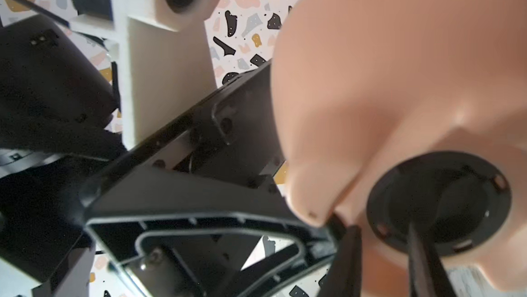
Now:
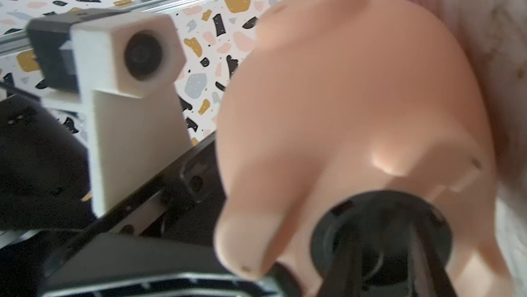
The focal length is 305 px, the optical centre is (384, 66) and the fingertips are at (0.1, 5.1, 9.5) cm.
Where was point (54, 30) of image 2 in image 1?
out of view
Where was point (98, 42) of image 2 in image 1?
out of view
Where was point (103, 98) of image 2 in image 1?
[137, 27]
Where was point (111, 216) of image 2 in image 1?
[142, 149]
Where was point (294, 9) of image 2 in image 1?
out of view
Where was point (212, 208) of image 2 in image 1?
[240, 151]
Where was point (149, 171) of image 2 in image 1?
[176, 109]
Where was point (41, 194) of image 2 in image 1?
[67, 120]
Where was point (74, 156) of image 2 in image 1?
[96, 86]
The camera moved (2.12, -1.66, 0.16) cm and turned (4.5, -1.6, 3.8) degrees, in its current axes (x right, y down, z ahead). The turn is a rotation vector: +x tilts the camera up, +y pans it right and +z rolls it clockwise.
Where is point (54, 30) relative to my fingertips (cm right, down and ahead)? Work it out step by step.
In image 1: out of view, so can't triangulate
Estimated depth ≈ 12.2 cm
Right of the camera = (x - centre x) · depth / focal length = (54 - 384) · 12.2 / 305 = -13.2 cm
Down from the camera = (y - centre y) · depth / focal length = (30 - 66) · 12.2 / 305 = -1.4 cm
Offset = (right, down, depth) - fingertips = (-13.2, -1.4, 12.2) - (0.1, 5.1, 9.5) = (-13.3, -6.5, 2.7) cm
Would closing now pinch that exact spot? no
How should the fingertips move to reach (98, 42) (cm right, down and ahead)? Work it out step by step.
In image 1: out of view, so can't triangulate
Estimated depth ≈ 12.0 cm
Right of the camera = (x - centre x) · depth / focal length = (98 - 384) · 12.0 / 305 = -11.3 cm
Down from the camera = (y - centre y) · depth / focal length = (42 - 66) · 12.0 / 305 = -0.9 cm
Offset = (right, down, depth) - fingertips = (-11.3, -0.9, 12.0) - (0.1, 5.1, 9.5) = (-11.4, -6.0, 2.5) cm
Would closing now pinch that exact spot? no
